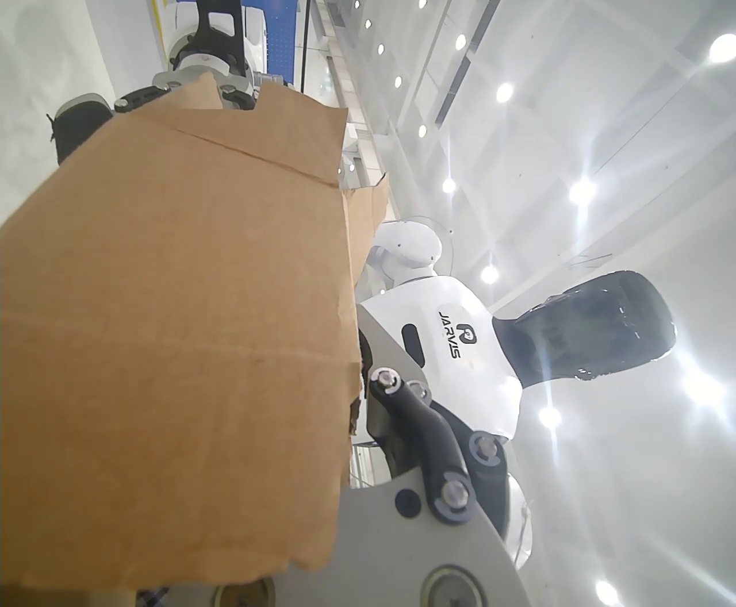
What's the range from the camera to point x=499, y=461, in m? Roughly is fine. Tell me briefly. In this image, the depth of point x=499, y=461 is roughly 0.07 metres.
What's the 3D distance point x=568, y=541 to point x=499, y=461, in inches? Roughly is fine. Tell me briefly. The distance from point x=568, y=541 to point x=499, y=461 is 219 inches.
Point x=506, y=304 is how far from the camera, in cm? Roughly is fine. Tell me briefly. The distance between the lens and point x=506, y=304 is 442 centimetres.
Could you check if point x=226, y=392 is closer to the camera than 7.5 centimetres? yes
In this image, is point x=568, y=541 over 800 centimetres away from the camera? no
